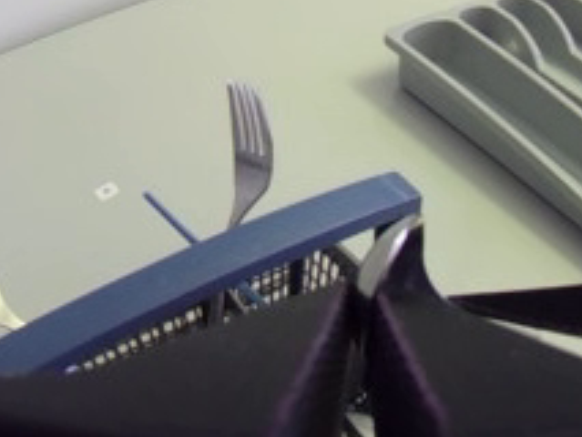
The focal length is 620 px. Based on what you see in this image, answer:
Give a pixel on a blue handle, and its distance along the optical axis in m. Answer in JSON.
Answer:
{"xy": [165, 290], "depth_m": 0.186}

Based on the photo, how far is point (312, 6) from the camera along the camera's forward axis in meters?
0.711

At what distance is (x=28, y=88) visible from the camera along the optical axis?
0.587 metres

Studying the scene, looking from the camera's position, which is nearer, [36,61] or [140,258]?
[140,258]

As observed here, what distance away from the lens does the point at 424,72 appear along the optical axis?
0.550m

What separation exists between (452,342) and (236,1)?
2.294ft

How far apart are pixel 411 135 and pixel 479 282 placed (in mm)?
170

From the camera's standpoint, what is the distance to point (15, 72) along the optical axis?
606 millimetres

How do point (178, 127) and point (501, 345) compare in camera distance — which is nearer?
point (501, 345)

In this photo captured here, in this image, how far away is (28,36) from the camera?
2.146 feet

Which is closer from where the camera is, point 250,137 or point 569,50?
point 250,137

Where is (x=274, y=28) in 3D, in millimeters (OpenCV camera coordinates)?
(-21, -212, 673)

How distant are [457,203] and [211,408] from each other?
18.95 inches

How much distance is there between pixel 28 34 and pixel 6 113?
143 millimetres

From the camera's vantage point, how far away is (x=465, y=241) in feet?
1.578

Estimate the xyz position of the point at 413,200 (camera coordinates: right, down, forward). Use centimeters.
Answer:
(4.6, -0.6, 22.9)

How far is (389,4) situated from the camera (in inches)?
28.52

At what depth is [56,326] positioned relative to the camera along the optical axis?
0.583 feet
